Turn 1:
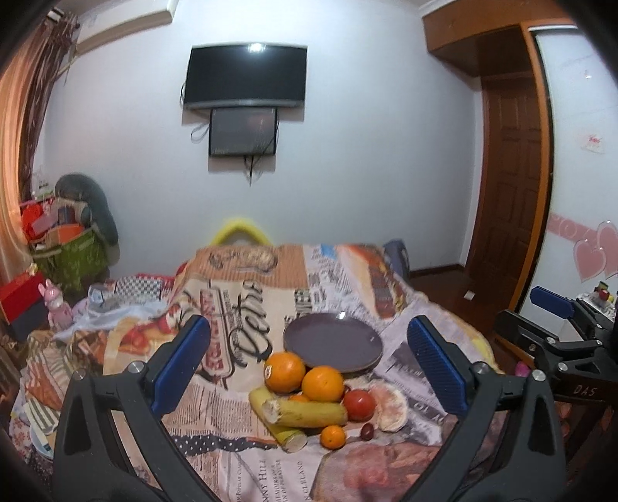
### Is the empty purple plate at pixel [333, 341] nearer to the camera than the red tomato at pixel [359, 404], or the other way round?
It looks like the red tomato is nearer.

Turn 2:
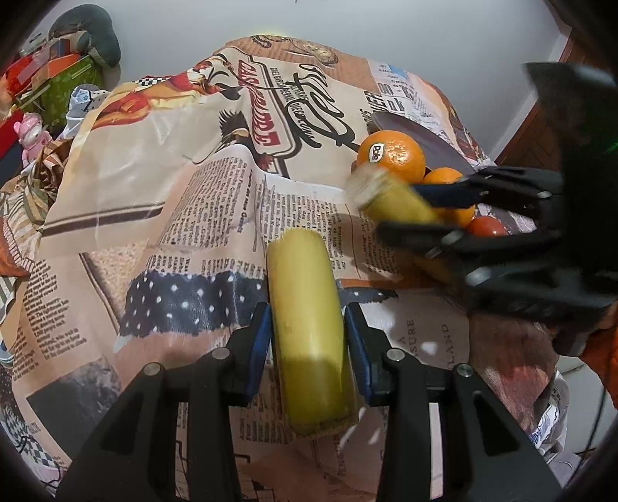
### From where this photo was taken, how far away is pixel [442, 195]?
13.2 cm, roughly.

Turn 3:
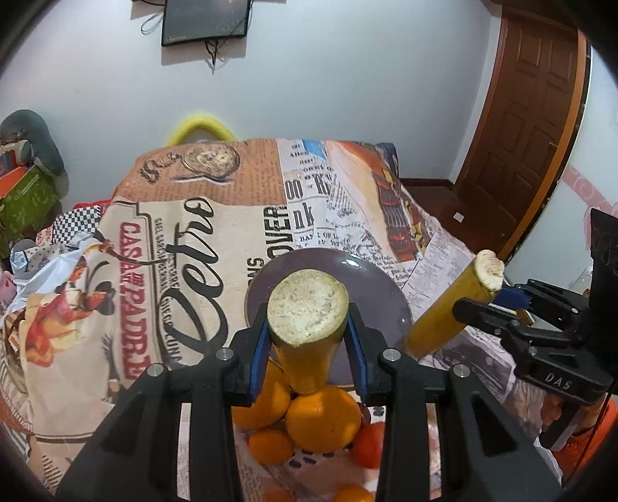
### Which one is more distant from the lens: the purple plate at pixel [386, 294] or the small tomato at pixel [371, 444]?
Farther: the purple plate

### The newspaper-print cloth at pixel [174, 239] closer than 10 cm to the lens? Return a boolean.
False

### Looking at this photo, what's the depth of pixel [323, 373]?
Its depth is about 12.3 cm.

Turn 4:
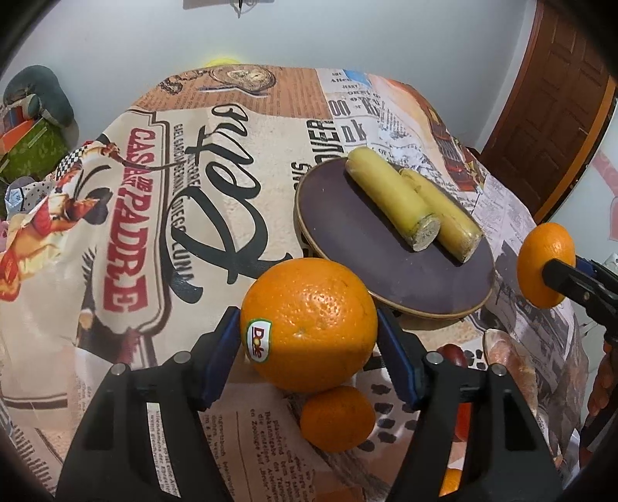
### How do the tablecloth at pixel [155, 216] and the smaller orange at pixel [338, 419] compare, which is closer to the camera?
Looks like the smaller orange.

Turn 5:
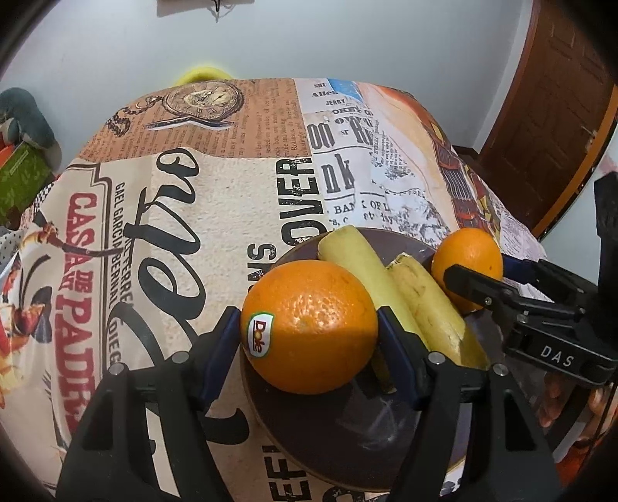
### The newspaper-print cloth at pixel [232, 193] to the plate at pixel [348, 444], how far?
Straight line: 22.1 cm.

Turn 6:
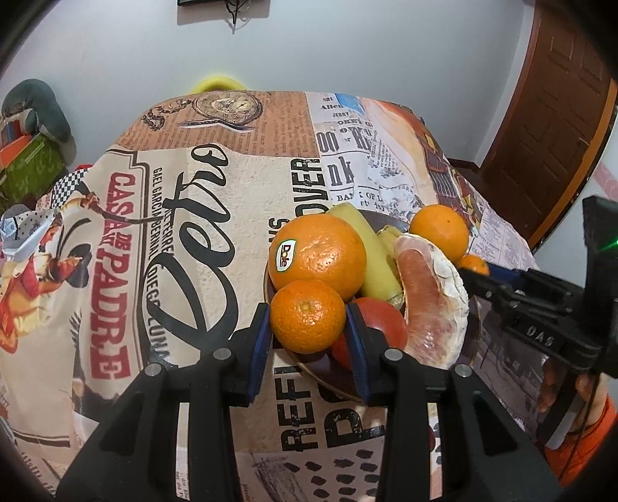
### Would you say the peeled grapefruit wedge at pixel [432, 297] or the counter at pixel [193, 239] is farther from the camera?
The farther one is the counter.

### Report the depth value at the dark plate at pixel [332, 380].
Somewhere near 12.6 cm.

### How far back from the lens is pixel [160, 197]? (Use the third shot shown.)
35.0 cm.

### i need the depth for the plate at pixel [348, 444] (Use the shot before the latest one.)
It's 9.6 cm away.

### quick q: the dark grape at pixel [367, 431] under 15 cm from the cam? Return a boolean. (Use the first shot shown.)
False

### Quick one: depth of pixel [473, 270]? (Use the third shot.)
I'd estimate 13.3 cm.

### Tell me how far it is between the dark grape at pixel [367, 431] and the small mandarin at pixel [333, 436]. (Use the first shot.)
The distance is about 5.0 cm.

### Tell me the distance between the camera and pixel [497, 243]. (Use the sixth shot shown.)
26.0 cm, roughly.

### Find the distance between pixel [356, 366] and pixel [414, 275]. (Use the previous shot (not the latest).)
That's roughly 8.0 cm.

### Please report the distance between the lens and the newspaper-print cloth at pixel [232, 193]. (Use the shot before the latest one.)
Around 21.5 cm.

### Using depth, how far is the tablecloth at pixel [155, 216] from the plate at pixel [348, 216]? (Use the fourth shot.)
Roughly 17.0 cm in a straight line.

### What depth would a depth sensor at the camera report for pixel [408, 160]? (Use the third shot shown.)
Maybe 165.3 cm.

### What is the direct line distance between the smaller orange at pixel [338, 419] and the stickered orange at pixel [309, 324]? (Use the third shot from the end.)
Estimated: 5.0 cm.

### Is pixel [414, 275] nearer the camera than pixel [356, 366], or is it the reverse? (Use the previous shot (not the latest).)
That's pixel [356, 366].

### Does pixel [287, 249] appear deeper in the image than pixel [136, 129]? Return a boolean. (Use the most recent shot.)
False

